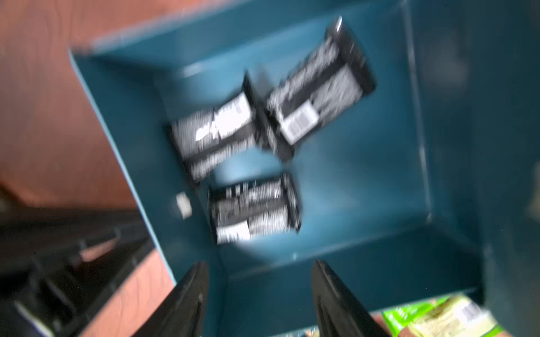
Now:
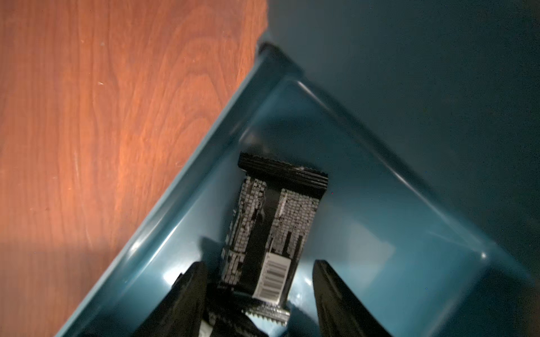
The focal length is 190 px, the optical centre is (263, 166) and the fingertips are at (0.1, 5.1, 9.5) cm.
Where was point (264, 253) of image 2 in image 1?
[306, 100]
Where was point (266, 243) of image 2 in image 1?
[312, 93]
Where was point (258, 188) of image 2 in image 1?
[331, 51]
